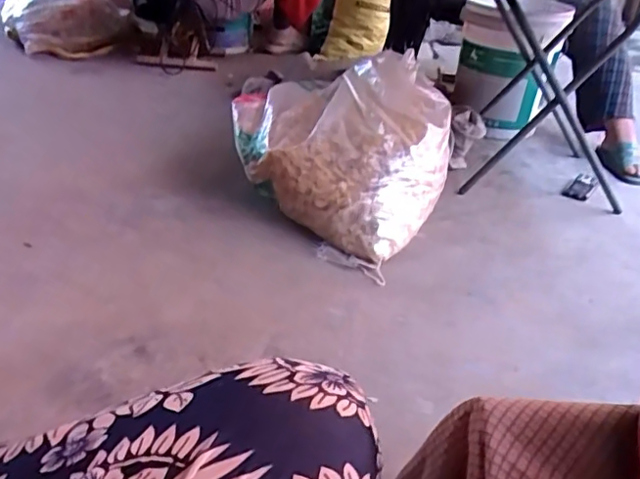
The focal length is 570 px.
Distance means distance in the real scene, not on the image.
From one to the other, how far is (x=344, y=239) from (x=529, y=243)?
1.416 ft

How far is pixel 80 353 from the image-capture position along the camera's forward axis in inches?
34.57

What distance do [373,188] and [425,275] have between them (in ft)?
0.642

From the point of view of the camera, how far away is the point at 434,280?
1094mm

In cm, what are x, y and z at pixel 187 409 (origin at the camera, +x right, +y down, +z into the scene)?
(-6.3, 8.0, 27.2)

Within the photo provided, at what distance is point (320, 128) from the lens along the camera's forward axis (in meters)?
1.221

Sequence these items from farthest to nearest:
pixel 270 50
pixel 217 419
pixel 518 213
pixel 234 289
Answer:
pixel 270 50
pixel 518 213
pixel 234 289
pixel 217 419

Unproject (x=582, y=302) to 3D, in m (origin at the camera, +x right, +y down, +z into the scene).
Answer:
(0.462, 0.111, 1.009)

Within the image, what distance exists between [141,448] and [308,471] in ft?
0.251

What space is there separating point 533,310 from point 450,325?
18.8 cm

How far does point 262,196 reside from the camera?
1.307 metres

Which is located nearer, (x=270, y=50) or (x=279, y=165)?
(x=279, y=165)

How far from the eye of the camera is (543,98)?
5.098ft

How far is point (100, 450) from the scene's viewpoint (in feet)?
0.853

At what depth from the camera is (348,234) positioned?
110.2 cm

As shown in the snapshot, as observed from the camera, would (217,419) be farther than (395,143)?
No

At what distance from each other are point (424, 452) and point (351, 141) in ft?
2.899

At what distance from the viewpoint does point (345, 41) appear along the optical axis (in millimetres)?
2537

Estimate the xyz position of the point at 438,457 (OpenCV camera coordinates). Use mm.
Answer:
(71, 131, 342)

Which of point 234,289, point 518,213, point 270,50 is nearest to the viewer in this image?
point 234,289

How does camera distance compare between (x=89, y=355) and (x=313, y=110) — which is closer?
(x=89, y=355)

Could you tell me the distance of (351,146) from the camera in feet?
3.805

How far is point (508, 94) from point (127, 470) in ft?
5.188
